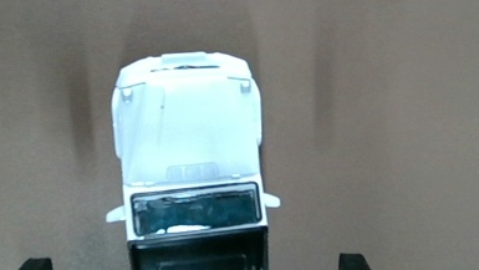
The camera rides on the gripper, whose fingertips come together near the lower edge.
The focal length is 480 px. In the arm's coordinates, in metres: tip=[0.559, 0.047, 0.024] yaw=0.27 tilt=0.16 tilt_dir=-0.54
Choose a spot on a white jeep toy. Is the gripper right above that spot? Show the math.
White jeep toy: pixel (192, 189)
Spot straight below the gripper: (198, 266)
Gap right in the picture ≈ -0.001 m
Gap up in the picture ≈ 0.028 m
Picture right, in the arm's axes = (cos(yaw), sin(yaw)) = (cos(0.27), sin(0.27)) = (0.964, 0.267)
Picture up, in the arm's axes = (-sin(yaw), cos(yaw)) = (-0.267, 0.964)
Move = gap right × picture right + gap up × picture up = -0.001 × (0.964, 0.267) + 0.028 × (-0.267, 0.964) = (-0.008, 0.027) m
New position = tip + move = (0.559, 0.047) + (-0.008, 0.027) = (0.551, 0.074) m
Length of the move = √((-0.008)² + 0.027²) = 0.028 m
Lined up (within 0.02 m)? 0.028 ≥ 0.02, so no
